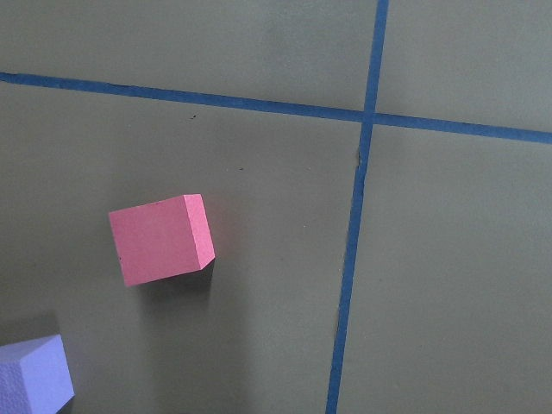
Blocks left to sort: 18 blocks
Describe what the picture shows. A pink block and a bluish-purple block sit on a gray surface marked with two crossing blue lines.
Could you work out the distance between the spot at (240, 115) and the red block @ (161, 240)? 136 mm
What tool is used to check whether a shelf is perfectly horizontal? A spirit level
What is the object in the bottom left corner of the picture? It is a bluish-purple block, partly cut off by the edge.
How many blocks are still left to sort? 18 blocks
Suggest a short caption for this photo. Two colored blocks on a gray surface
